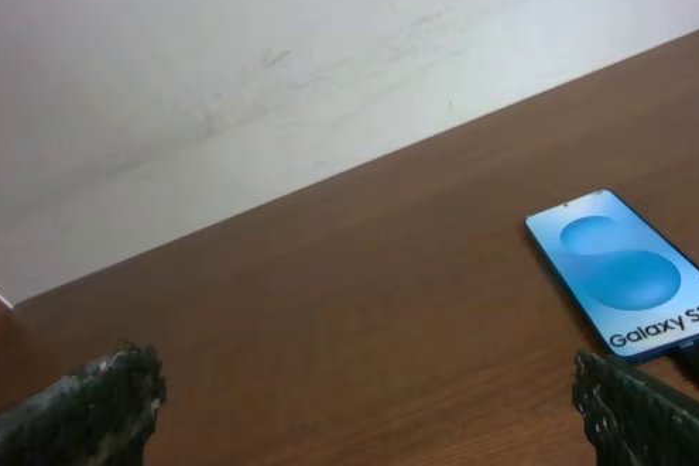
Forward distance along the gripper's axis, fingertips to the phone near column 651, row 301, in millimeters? 156 millimeters
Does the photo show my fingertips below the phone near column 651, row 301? Yes
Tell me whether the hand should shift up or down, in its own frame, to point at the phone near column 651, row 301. Down
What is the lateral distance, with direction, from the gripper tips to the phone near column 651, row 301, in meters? Right by 0.168 meters
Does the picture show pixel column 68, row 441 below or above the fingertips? Below
